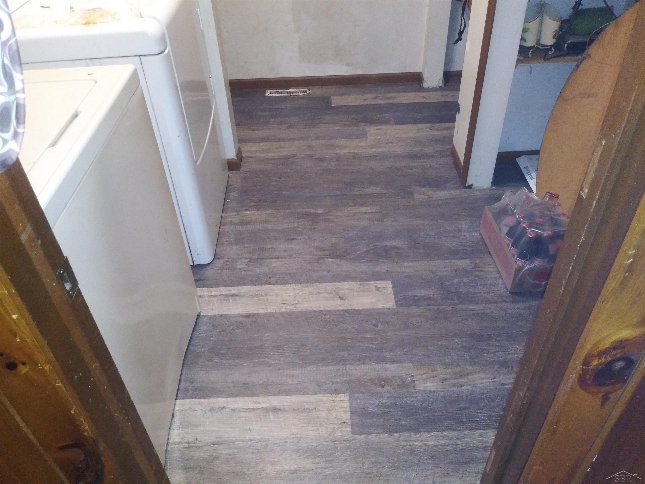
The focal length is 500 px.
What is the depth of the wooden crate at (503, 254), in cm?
201.4
